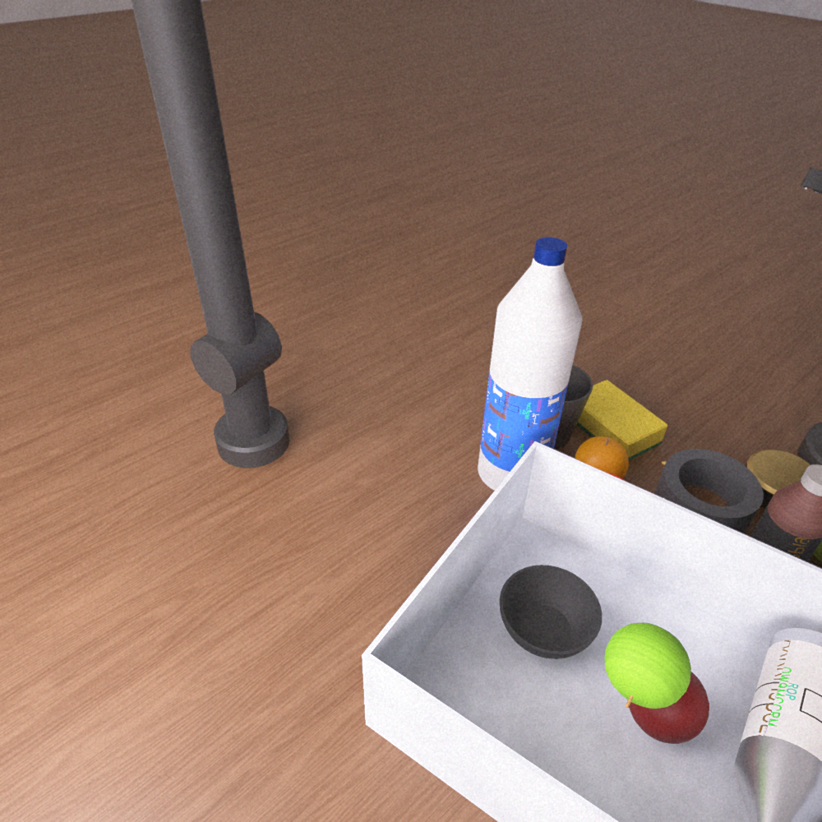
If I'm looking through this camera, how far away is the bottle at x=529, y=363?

0.673 m

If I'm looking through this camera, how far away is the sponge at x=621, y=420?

0.859 m

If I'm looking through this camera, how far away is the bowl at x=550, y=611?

0.672 m

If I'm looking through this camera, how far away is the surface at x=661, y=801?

0.543 m

